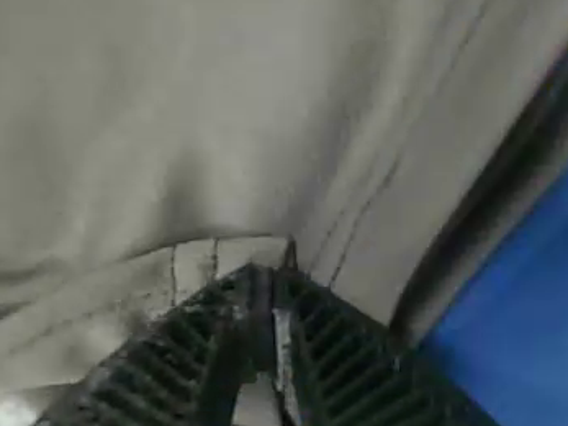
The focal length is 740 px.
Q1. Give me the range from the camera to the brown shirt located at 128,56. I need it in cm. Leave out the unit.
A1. 13.6

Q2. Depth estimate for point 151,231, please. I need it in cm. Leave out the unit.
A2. 14.5

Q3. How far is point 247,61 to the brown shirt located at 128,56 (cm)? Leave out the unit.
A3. 2.3

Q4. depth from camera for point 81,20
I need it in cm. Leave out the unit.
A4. 13.4

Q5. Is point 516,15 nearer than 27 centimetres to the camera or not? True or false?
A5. True.

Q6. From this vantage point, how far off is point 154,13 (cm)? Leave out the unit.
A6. 13.2

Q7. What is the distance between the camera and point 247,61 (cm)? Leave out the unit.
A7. 13.0

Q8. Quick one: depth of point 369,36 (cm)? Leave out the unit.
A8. 12.3

